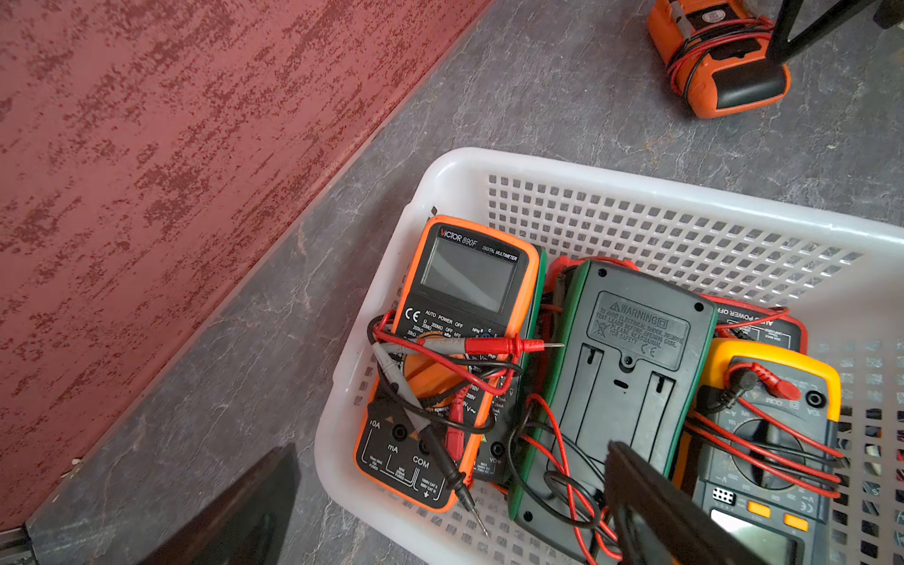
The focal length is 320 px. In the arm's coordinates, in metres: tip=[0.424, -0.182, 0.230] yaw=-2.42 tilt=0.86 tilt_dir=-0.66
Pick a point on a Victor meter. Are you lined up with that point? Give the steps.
Victor meter: at (470, 313)
Going straight down, the gripper lands at: (485, 435)
Error right in the image ≈ -0.006 m
Error up in the image ≈ 0.068 m
Image right, in the arm's axes = (cos(yaw), sin(yaw)) = (cos(-2.42), sin(-2.42)) = (-0.751, -0.661)
Image up, in the arm's axes = (-sin(yaw), cos(yaw)) = (0.661, -0.751)
Move = error right × image right + error up × image up = -0.006 × (-0.751, -0.661) + 0.068 × (0.661, -0.751) = (0.049, -0.047) m
Target = tip + move = (0.424, -0.182) + (0.049, -0.047) = (0.473, -0.229) m
Distance to move = √(0.049² + (-0.047)²) = 0.068 m
Lined up (within 0.02 m)? 0.068 ≥ 0.02, so no
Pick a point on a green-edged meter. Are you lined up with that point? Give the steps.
Green-edged meter: at (632, 372)
Going straight down, the gripper lands at: (485, 435)
Error right in the image ≈ 0.091 m
Error up in the image ≈ 0.034 m
Image right, in the arm's axes = (cos(yaw), sin(yaw)) = (cos(-2.42), sin(-2.42)) = (-0.751, -0.661)
Image up, in the arm's axes = (-sin(yaw), cos(yaw)) = (0.661, -0.751)
Move = error right × image right + error up × image up = 0.091 × (-0.751, -0.661) + 0.034 × (0.661, -0.751) = (-0.046, -0.086) m
Target = tip + move = (0.424, -0.182) + (-0.046, -0.086) = (0.378, -0.268) m
Distance to move = √((-0.046)² + (-0.086)²) = 0.098 m
Lined up (within 0.02 m)? 0.098 ≥ 0.02, so no
